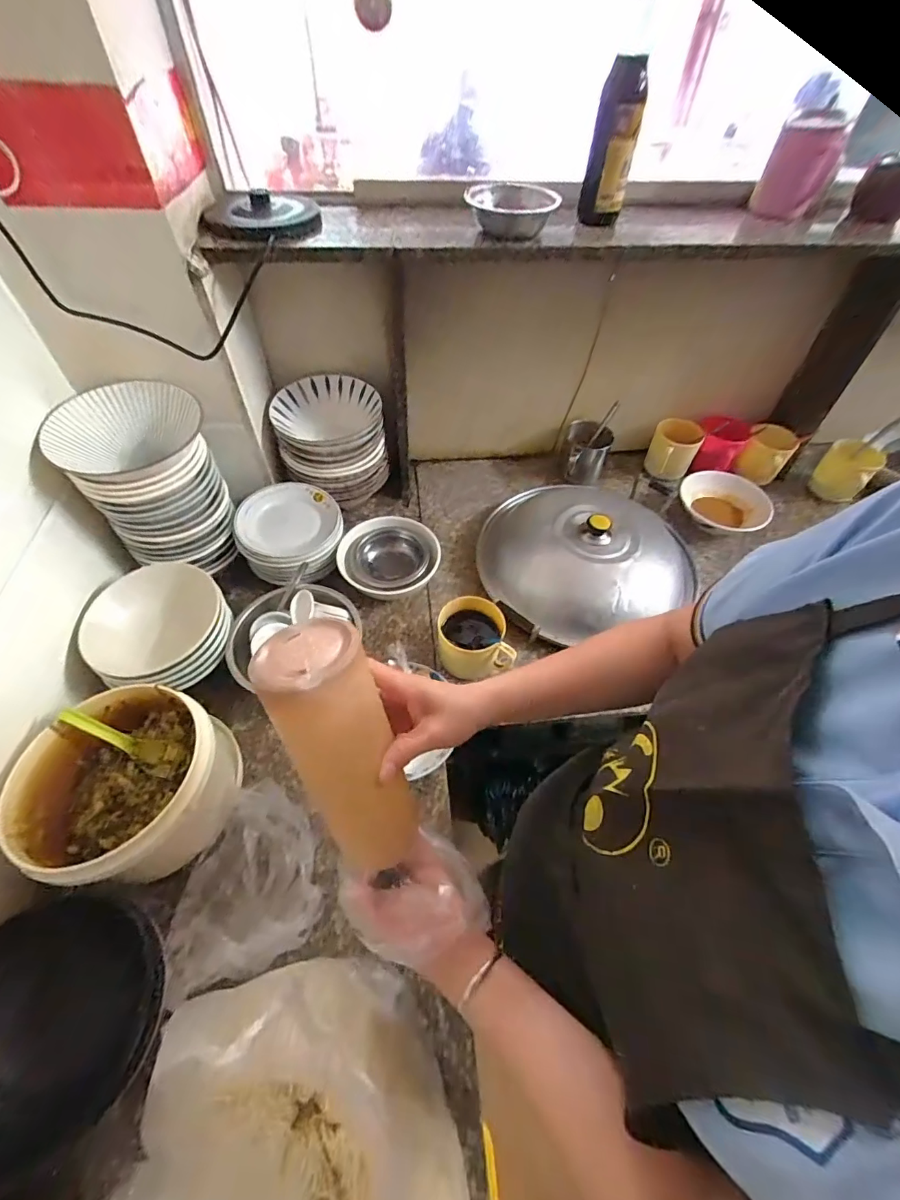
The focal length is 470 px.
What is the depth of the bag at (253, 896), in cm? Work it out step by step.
Opposite edges: (300, 806), (169, 1011)
Actual size ≈ 28.5 cm
Size in the image = sqrt((300 - 169)^2 + (1011 - 806)^2) = 243 px
Depth = focal length * actual size / size in the image = 470 * 28.5 / 243 = 55.1 cm
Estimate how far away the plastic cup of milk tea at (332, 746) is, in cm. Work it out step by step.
Opposite edges: (292, 625), (375, 875)
Actual size ≈ 19.8 cm
Size in the image = sqrt((375 - 292)^2 + (875 - 625)^2) = 263 px
Depth = focal length * actual size / size in the image = 470 * 19.8 / 263 = 35.4 cm
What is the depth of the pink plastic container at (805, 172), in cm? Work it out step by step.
Opposite edges: (833, 110), (782, 222)
Actual size ≈ 18.7 cm
Size in the image = sqrt((833 - 782)^2 + (222 - 110)^2) = 123 px
Depth = focal length * actual size / size in the image = 470 * 18.7 / 123 = 71.5 cm
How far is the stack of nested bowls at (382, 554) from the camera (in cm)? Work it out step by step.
Opposite edges: (335, 558), (441, 558)
Actual size ≈ 18.3 cm
Size in the image = 441 - 335 = 106 px
Depth = focal length * actual size / size in the image = 470 * 18.3 / 106 = 81.1 cm
